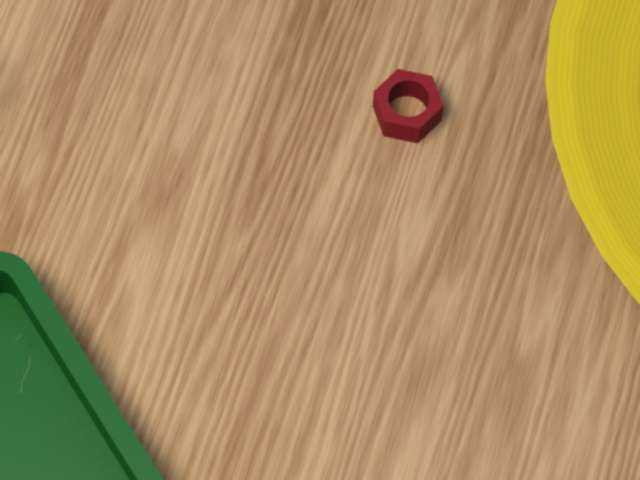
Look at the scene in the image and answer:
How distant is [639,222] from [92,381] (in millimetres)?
170

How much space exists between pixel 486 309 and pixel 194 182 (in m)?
0.099

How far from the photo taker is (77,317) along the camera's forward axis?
2.225ft

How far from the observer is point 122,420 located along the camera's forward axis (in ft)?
2.112

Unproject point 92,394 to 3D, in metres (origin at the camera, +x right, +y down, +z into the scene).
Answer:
(-0.065, 0.044, 0.647)

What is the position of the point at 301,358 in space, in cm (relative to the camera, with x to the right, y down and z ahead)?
(-0.6, 3.5, 67.3)

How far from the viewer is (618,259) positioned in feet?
2.189

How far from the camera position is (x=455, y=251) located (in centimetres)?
68.9

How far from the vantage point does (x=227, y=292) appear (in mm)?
682

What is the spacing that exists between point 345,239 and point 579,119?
8.0 cm

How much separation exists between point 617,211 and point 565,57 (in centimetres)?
5.4

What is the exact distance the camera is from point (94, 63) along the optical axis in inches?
28.19

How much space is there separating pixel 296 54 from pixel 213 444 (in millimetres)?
134

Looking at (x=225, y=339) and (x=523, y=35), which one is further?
(x=523, y=35)

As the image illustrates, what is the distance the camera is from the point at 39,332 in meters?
0.669

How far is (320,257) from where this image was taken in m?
0.688

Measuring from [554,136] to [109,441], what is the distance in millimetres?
163

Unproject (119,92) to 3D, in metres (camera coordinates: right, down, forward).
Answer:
(-0.063, -0.046, 0.712)

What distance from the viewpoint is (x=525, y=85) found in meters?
0.715

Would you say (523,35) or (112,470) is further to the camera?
(523,35)
